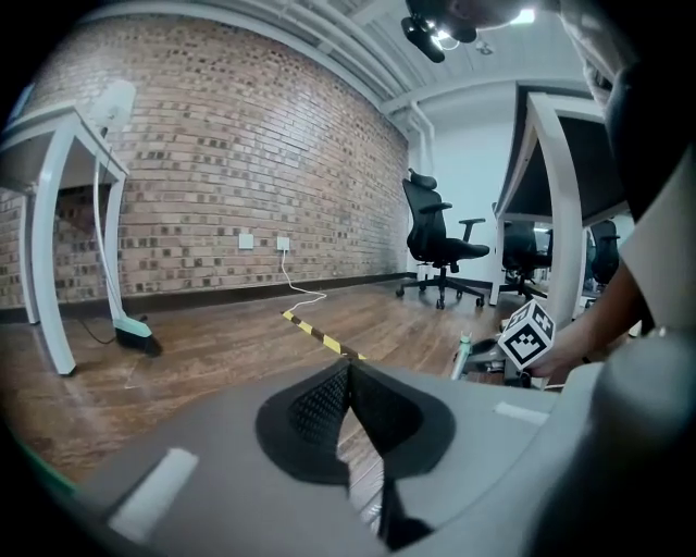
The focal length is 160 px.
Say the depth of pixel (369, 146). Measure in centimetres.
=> 155.8 cm
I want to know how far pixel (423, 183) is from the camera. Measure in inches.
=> 52.0 in
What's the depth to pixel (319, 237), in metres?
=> 1.299 m
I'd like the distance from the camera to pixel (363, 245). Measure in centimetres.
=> 169.6 cm
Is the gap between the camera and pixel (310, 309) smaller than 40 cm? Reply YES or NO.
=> NO
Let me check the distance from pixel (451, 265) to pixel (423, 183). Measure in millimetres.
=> 833 mm
